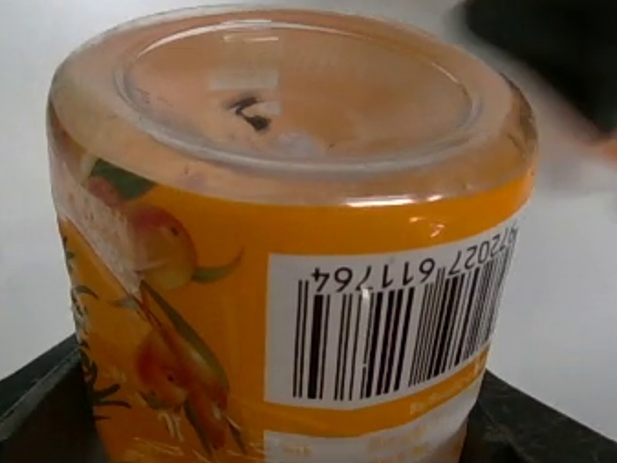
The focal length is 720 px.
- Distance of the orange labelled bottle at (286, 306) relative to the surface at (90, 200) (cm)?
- 2.4 cm
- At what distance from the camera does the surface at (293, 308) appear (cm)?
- 7.4 cm
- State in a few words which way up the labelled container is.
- Upside down
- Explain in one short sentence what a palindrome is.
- A palindrome is a word or phrase that reads the same forwards and backwards.
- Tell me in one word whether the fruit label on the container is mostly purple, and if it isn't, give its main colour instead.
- Orange
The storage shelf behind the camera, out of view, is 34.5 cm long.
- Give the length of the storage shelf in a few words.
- 34.5 cm
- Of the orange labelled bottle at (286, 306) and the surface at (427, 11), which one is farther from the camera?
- the surface at (427, 11)
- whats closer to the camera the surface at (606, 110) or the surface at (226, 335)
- the surface at (226, 335)
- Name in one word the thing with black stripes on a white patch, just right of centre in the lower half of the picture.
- Barcode
